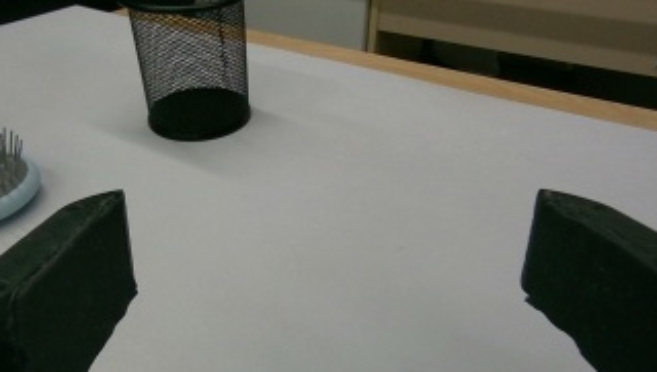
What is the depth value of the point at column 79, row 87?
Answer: Depth: 39.5 centimeters.
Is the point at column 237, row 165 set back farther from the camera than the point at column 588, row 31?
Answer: No.
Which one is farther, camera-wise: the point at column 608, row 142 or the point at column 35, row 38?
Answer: The point at column 35, row 38.
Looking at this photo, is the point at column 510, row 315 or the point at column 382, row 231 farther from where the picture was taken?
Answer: I'd go with the point at column 382, row 231.
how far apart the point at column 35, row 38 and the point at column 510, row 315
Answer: Estimated: 57.6 centimeters.
